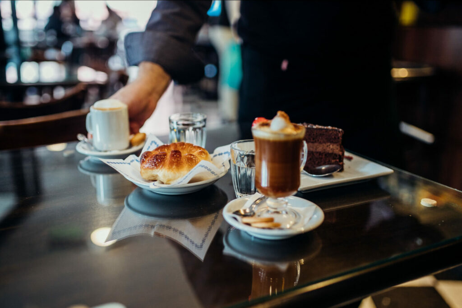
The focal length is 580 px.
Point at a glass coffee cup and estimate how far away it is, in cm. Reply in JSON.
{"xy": [278, 166], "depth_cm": 80.6}
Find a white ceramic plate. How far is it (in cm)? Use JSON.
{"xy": [275, 232], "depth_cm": 77.1}
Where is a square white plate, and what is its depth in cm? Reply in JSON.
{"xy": [346, 175], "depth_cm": 101.2}
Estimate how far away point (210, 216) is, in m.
0.871
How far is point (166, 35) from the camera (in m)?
1.350
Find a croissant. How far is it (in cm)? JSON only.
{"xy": [171, 161], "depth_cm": 93.2}
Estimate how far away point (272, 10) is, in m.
1.417
